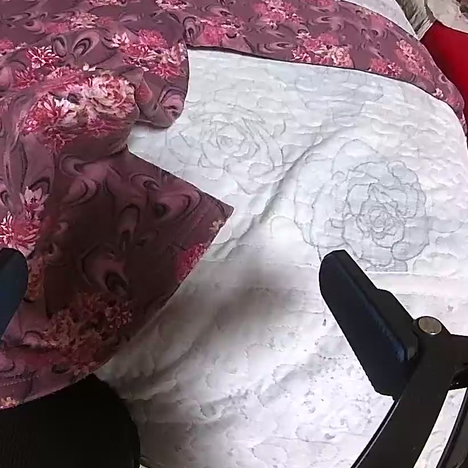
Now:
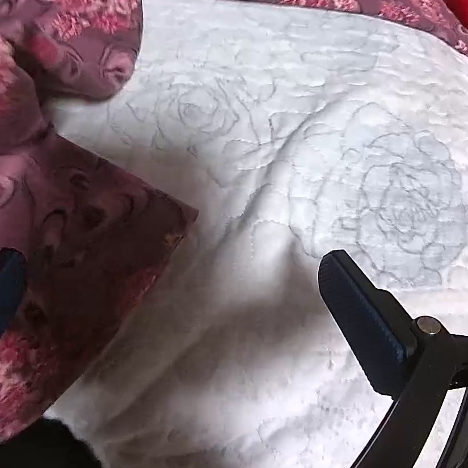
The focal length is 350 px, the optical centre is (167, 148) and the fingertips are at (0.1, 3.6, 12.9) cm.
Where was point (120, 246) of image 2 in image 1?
[178, 230]
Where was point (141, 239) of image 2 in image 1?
[194, 226]
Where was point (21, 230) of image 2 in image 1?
[102, 219]
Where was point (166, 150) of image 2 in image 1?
[208, 167]
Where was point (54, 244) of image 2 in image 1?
[130, 229]
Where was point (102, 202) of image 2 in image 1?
[167, 199]
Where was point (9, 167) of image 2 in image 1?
[94, 173]
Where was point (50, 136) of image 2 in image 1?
[125, 152]
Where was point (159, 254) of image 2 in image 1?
[207, 236]
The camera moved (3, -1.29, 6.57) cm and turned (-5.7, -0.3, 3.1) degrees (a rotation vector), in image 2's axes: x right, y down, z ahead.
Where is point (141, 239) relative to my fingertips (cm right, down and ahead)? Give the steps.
In image 1: (194, 226)
Lens distortion: small
With the camera's turn undone = (194, 226) rotated by (5.7, 0.3, -3.1) degrees = (199, 189)
Parallax in x = 199 - 141 = 58 px
Pixels from centre = 199 - 167 = 32 px
Depth = (focal length * move right - pixels from centre * move ahead) / parallax = (350 * 3 - 32 * 6.57) / 58 = (1050 - 210.24) / 58 = 839.76 / 58 = 14.5 cm
Right of the camera = (x - centre x) * depth / focal length = (141 - 167) * 14.5 / 350 = -1.1 cm
Down from the camera = (y - centre y) * depth / focal length = (239 - 148) * 14.5 / 350 = 3.8 cm
From the fingertips = (right, down, depth) - fingertips = (-1.1, 3.8, 14.5) - (0.1, 3.6, 12.9) = (-1.2, 0.2, 1.6) cm
Is that point where the fingertips would close? maybe
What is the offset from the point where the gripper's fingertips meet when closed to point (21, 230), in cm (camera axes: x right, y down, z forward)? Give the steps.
In image 1: (102, 219)
Lens distortion: too large to triangulate
Depth by eye ~ 13.6 cm
Right of the camera ~ -6.2 cm
Down from the camera ~ 3.5 cm
From the fingertips = (right, down, depth) - fingertips = (-6.2, 3.5, 13.6) - (0.1, 3.6, 12.9) = (-6.3, -0.1, 0.7) cm
Is that point where the fingertips would close? no
